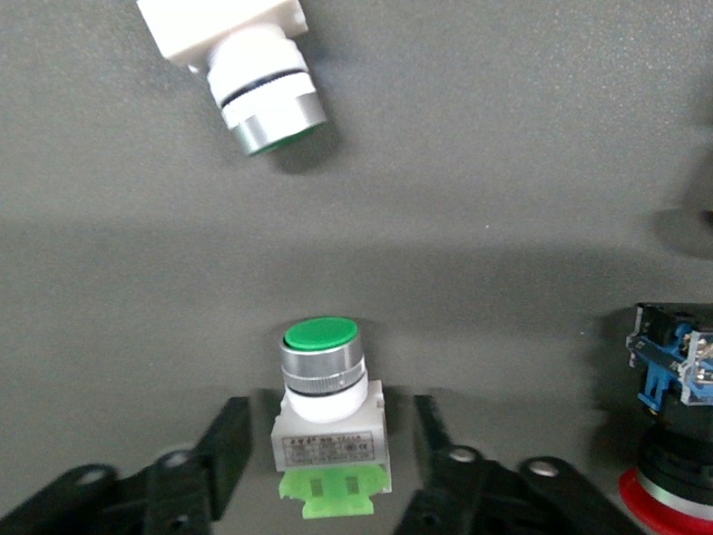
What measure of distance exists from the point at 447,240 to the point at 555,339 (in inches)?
2.19

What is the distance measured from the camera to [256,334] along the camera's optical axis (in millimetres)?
160

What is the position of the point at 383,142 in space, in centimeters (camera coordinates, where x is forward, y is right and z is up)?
(14.1, 0.8, 4.3)

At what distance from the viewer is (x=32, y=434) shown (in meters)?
0.172

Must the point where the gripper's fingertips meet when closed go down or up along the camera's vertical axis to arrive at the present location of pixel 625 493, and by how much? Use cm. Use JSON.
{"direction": "down", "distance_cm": 1.8}

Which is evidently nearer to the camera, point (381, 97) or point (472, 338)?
point (381, 97)

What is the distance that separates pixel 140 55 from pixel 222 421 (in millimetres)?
120

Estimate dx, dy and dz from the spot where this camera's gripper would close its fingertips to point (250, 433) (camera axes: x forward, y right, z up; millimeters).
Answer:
(1, -32, 1)

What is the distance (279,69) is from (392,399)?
120mm

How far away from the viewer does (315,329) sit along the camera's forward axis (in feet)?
0.482

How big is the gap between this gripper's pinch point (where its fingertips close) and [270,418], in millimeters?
26

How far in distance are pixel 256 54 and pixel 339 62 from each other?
0.106ft

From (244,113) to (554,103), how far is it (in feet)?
0.316

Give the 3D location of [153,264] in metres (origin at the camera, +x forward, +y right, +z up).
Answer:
(0.153, -0.074, 0.003)

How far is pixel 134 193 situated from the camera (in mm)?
147

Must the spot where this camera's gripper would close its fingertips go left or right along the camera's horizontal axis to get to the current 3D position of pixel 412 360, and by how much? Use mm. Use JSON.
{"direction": "right", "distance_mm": 30}

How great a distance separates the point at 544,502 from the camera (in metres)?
0.097

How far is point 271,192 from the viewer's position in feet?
0.479

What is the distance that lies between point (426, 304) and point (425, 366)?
0.080 feet

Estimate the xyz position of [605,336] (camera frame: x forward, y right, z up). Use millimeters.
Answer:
(157, 90, -23)

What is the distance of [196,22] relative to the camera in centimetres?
10.8

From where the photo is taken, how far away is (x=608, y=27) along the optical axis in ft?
0.431

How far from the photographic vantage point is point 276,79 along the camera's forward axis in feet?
0.376
